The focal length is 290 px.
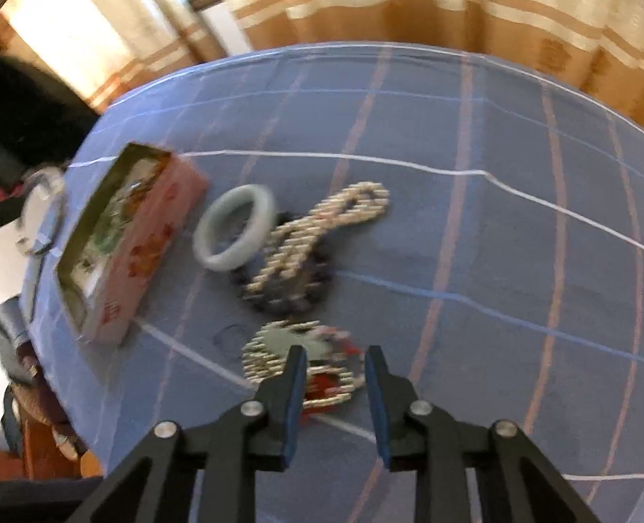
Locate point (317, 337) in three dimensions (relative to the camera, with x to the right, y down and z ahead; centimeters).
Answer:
(-0.3, 4.5, 16.6)

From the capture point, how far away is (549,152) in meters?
0.168

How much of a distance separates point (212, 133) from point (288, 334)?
0.244m

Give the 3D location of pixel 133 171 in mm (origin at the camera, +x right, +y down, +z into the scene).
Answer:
(-246, -122, 302)

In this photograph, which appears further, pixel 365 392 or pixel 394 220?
pixel 394 220

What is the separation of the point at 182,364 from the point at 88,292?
0.641ft

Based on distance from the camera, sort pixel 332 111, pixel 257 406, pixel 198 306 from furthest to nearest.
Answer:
pixel 332 111, pixel 198 306, pixel 257 406

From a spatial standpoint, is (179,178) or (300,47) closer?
(179,178)

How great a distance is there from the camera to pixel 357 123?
22.6 cm

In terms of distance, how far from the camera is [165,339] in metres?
0.206

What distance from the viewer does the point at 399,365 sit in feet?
0.498

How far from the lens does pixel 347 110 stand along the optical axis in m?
0.235

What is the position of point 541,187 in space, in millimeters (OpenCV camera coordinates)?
(162, -59, 162)

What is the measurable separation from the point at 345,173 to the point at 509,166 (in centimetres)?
12.8

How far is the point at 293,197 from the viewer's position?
0.216m

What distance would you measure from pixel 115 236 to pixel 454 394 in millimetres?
352

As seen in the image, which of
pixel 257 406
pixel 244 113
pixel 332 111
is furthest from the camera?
pixel 244 113

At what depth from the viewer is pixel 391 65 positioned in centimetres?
24.4

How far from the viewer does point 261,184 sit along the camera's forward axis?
0.231m

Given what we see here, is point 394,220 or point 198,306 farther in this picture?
point 198,306

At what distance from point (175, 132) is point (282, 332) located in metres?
0.307

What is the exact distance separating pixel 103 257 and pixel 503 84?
18.81 inches

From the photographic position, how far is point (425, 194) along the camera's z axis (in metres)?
0.185
